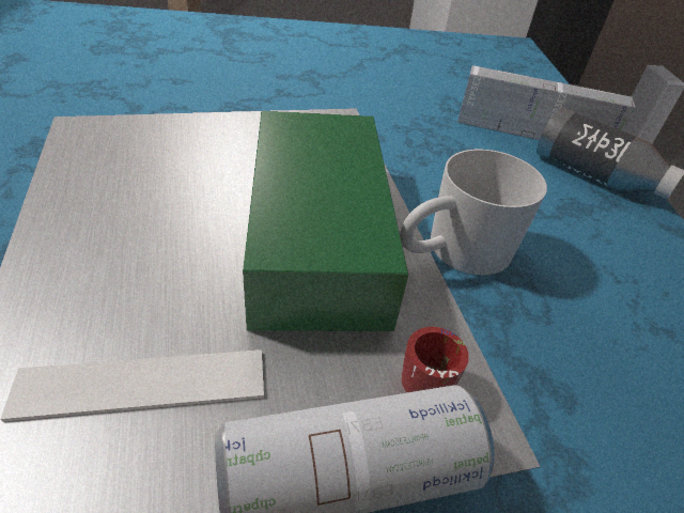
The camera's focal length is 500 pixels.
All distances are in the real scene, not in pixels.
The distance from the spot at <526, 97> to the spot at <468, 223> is 10.1 inches.
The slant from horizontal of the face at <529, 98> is 90 degrees.
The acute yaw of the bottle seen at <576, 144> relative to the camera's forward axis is 53 degrees.
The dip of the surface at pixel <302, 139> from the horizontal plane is 0 degrees.
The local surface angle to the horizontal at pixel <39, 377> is 0 degrees.
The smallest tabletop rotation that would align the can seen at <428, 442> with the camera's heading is 72 degrees.
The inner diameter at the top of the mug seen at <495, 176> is 2.9 inches.
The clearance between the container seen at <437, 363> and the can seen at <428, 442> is 0.2 inches.
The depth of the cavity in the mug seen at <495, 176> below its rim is 2.7 inches.
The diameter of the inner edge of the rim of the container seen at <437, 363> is 1.1 inches.
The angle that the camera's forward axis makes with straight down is 47 degrees.
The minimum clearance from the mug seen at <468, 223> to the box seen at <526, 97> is 7.1 inches.
